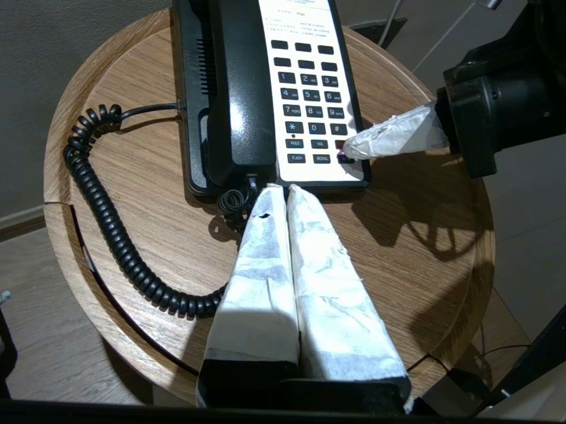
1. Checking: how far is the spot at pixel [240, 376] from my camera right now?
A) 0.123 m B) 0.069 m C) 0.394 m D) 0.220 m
B) 0.069 m
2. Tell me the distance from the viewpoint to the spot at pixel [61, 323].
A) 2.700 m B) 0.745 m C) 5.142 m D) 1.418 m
B) 0.745 m
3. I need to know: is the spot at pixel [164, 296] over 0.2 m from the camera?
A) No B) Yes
B) Yes
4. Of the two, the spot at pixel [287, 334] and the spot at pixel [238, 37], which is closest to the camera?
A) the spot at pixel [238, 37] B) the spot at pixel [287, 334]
B) the spot at pixel [287, 334]
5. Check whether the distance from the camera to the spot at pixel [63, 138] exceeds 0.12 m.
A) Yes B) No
A) Yes
